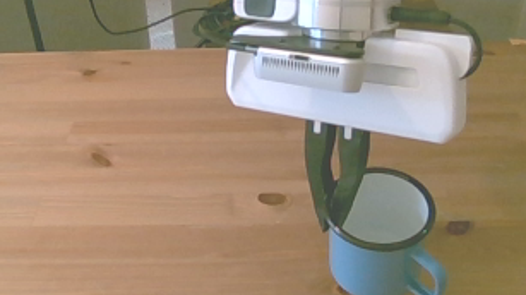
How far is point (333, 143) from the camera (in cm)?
54.7
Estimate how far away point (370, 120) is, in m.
0.517
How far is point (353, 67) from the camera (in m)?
0.519
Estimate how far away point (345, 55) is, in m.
0.521
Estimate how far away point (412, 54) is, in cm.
48.9
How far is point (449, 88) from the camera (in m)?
0.479
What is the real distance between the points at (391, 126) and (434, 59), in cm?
6.2
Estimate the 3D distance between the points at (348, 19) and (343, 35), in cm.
1.9
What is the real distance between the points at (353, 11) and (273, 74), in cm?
9.9
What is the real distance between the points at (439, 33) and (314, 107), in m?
0.114
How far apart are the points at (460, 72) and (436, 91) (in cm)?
2.2
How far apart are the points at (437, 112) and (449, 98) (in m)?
0.014
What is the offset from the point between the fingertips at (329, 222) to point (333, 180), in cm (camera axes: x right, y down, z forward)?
0.0, -3.8, -2.2
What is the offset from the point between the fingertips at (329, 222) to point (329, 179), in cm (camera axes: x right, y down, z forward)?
-0.3, -3.9, -2.1
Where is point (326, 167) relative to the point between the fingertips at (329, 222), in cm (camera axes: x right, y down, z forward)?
-0.6, -4.9, -2.1
